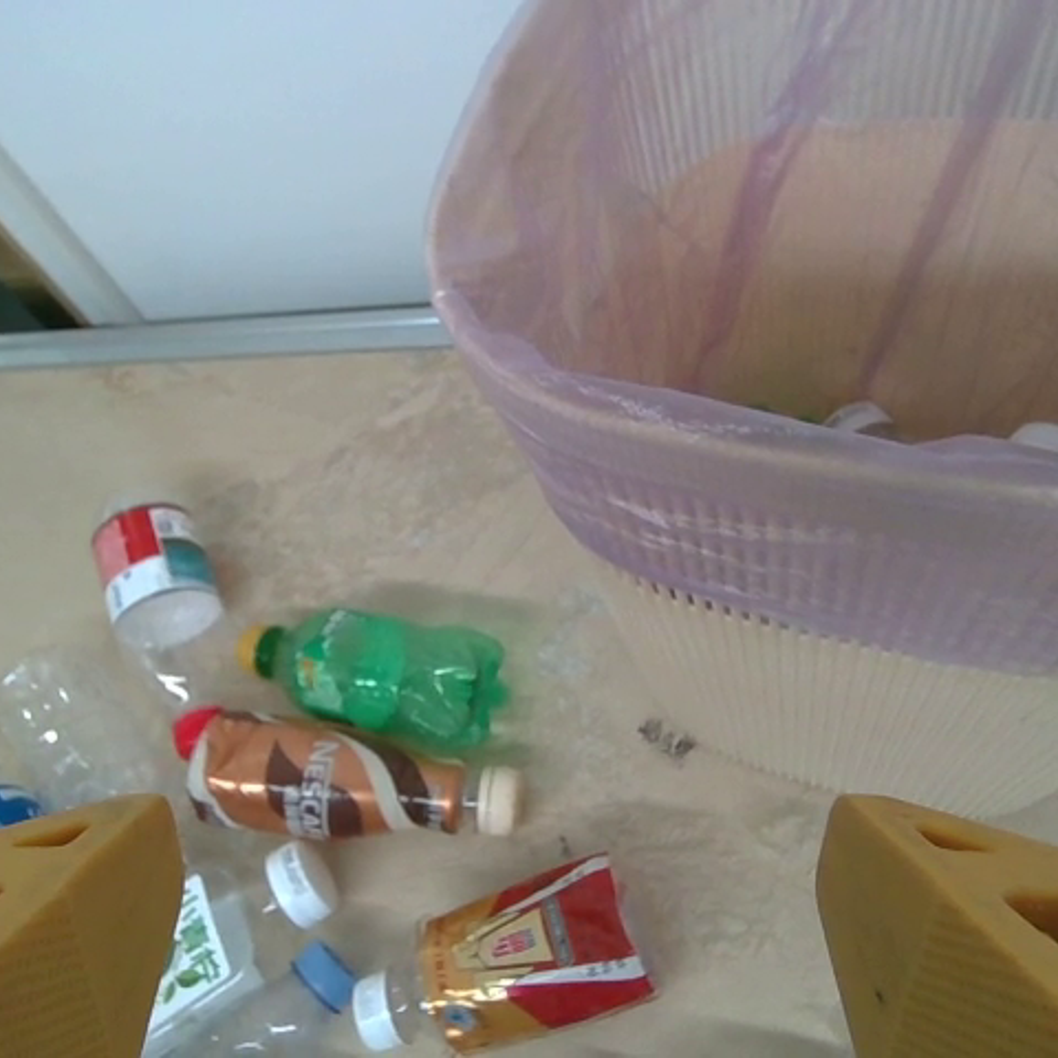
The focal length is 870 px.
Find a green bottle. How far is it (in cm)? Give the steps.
Pixel: (382, 673)
Opposite edges: (359, 726), (385, 616)
Size in the image = √((385 − 359)² + (726 − 616)²) = 113 px
Real size ≈ 5.8 cm
Distance = focal length × real size / size in the image = 870 × 5.8 / 113 = 44.7 cm
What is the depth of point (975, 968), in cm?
6.5
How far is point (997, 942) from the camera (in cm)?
6.3
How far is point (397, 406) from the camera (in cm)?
60.8
